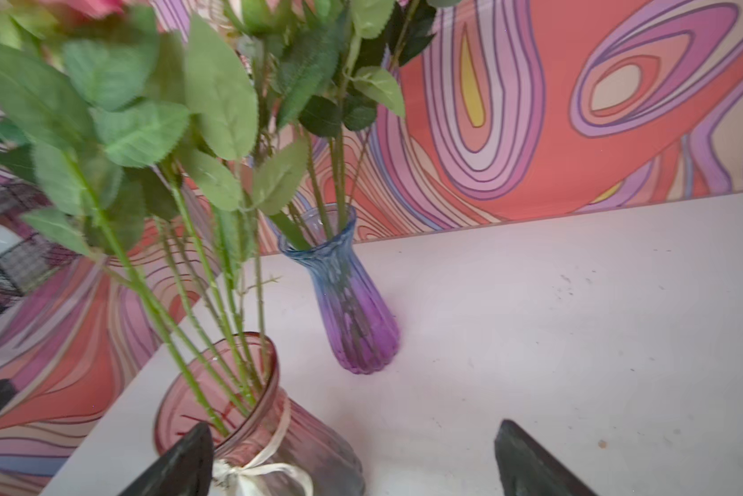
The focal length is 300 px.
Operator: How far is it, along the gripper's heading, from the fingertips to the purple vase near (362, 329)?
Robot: Something like 25.4 cm.
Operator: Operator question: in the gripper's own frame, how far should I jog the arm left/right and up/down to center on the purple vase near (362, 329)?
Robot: It's 2.1 cm to the right and 15.8 cm down in the gripper's frame.
